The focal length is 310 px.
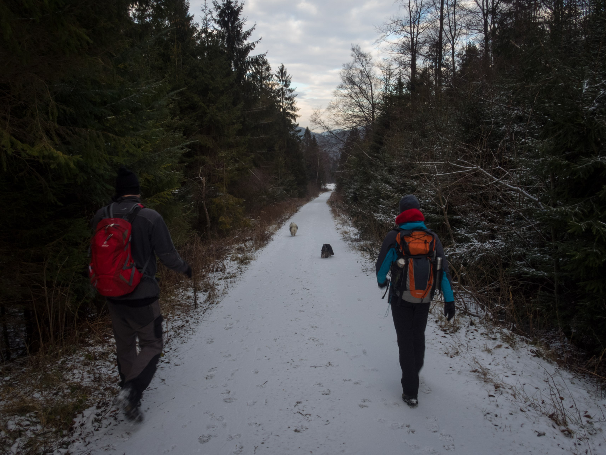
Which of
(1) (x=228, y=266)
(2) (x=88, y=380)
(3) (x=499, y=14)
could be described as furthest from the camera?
(3) (x=499, y=14)

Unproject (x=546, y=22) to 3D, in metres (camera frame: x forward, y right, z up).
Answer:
(5.96, 4.78, 4.01)

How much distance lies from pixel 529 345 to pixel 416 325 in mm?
2307

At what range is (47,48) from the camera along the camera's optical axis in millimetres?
2895

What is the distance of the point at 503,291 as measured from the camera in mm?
5061

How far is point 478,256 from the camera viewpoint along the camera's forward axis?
5.79m

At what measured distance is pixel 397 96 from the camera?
1524 centimetres

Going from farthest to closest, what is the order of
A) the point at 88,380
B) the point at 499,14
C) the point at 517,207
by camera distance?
the point at 499,14, the point at 517,207, the point at 88,380

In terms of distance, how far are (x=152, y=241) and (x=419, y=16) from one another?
19.0 meters

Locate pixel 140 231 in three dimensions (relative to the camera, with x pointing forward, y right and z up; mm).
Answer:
(2852, -1443, -30)

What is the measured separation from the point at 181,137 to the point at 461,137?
7.59m

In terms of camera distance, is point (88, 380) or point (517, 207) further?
point (517, 207)

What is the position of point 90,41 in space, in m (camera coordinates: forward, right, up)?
(2.91, -1.92, 1.69)

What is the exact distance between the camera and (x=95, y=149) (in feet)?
11.8

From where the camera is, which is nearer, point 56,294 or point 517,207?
point 56,294

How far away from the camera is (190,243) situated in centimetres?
1149

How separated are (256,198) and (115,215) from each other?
54.3ft

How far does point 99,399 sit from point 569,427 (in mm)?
4376

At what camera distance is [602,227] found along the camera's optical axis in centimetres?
316

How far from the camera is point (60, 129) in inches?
134

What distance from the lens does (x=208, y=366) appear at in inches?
153

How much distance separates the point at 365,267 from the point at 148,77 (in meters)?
6.84

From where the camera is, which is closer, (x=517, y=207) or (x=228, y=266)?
(x=517, y=207)
